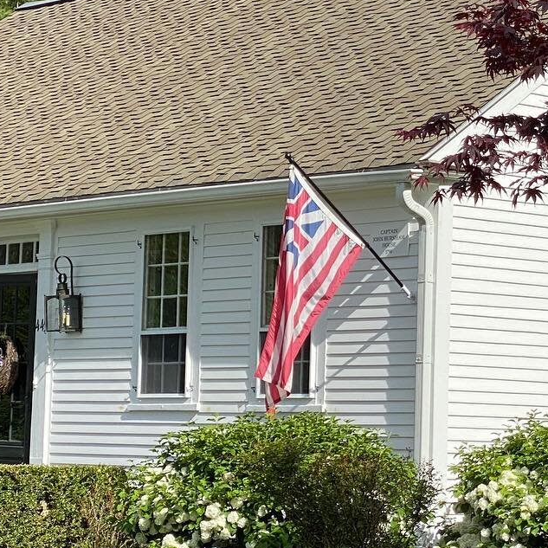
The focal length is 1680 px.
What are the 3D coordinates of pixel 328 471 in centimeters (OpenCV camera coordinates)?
(41, 148, 1261)

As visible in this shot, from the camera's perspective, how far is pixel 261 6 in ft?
68.5

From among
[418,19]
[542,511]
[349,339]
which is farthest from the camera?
[418,19]

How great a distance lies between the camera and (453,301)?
14.8 m

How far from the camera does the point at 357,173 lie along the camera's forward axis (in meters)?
14.6

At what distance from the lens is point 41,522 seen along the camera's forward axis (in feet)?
50.4

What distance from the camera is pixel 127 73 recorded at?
20.8m

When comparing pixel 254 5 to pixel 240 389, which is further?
pixel 254 5

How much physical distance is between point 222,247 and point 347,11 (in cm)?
418

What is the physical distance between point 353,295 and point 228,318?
163 cm

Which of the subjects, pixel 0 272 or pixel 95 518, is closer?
pixel 95 518

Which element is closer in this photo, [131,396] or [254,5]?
[131,396]

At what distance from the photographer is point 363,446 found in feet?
44.1

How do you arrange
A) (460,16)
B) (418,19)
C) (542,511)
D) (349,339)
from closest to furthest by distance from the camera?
1. (460,16)
2. (542,511)
3. (349,339)
4. (418,19)

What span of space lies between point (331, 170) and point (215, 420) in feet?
8.79

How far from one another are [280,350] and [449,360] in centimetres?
152

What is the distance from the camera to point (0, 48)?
79.9ft

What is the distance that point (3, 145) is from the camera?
20.1 meters

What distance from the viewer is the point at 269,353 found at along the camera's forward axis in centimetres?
1434

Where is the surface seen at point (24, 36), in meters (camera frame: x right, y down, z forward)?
(-3.65, -3.47, 24.41)

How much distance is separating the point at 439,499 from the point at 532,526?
150cm

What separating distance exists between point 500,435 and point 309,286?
7.42ft

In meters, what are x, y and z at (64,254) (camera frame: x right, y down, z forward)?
(-2.25, -0.21, 17.97)
